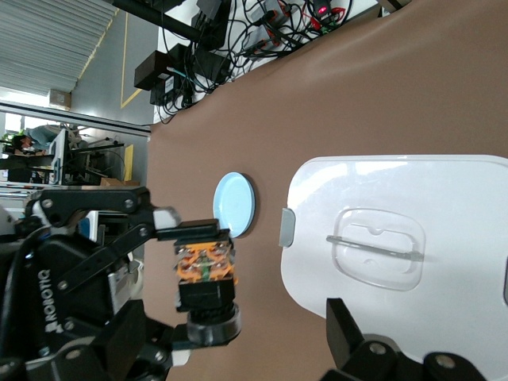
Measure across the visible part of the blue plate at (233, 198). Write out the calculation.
Actual size ~ 17.9 cm
Edge pixels: (234, 172), (234, 236)
Apparent size = 236 - 172 = 64 px
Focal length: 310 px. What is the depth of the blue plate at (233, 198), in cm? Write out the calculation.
Distance from the camera = focal length * actual size / apparent size = 310 * 17.9 / 64 = 86.7 cm
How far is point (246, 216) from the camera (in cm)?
81.6
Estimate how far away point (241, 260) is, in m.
0.843
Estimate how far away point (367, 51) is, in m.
0.593
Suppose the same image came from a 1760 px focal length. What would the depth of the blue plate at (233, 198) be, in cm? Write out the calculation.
Distance from the camera = focal length * actual size / apparent size = 1760 * 17.9 / 64 = 492.2 cm
